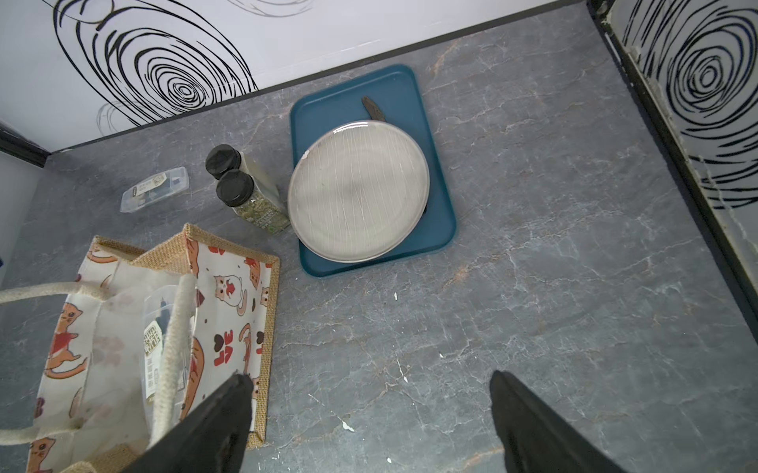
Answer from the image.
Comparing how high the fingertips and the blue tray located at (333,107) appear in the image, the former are lower.
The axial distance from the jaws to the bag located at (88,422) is 92 mm.
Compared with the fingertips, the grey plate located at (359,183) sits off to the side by 20 mm left.
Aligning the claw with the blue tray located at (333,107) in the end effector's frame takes 69 mm left and 68 mm up.
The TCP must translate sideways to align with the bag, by 281 mm left.
